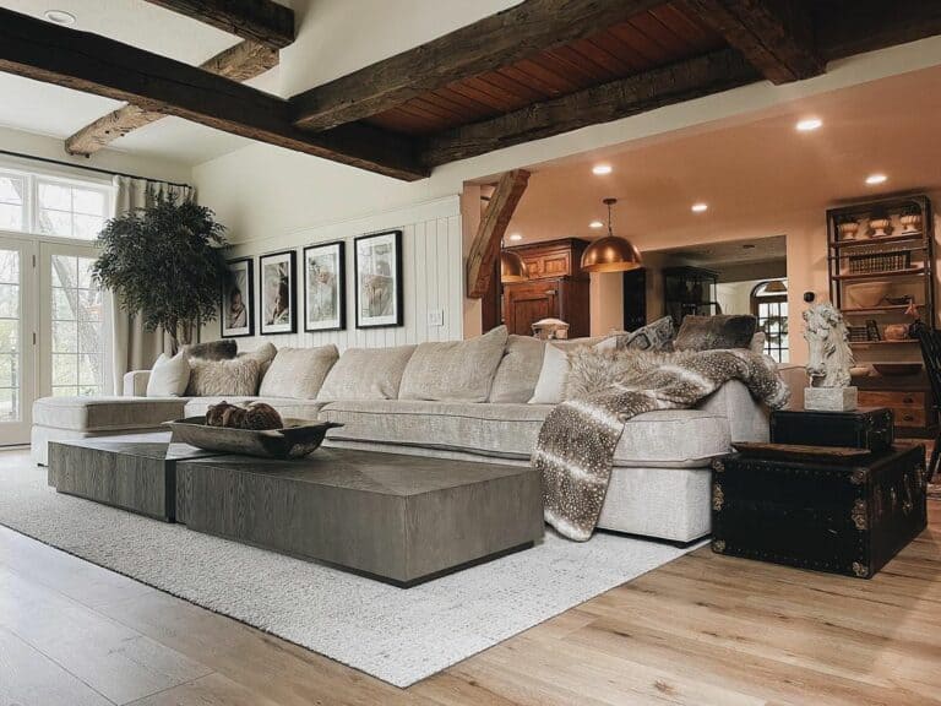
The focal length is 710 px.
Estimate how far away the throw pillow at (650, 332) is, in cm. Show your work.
Opposite edges: (619, 348), (674, 323)
True size ≈ 28.6 cm
Size in pixels = sqrt((674 - 619)^2 + (348 - 323)^2) = 60 px
Depth = focal length * true size / size in pixels = 710 * 28.6 / 60 = 338.4 cm
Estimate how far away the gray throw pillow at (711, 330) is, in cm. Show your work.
Opposite edges: (677, 334), (758, 331)
True size ≈ 37.4 cm
Size in pixels = sqrt((758 - 677)^2 + (334 - 331)^2) = 81 px
Depth = focal length * true size / size in pixels = 710 * 37.4 / 81 = 327.8 cm
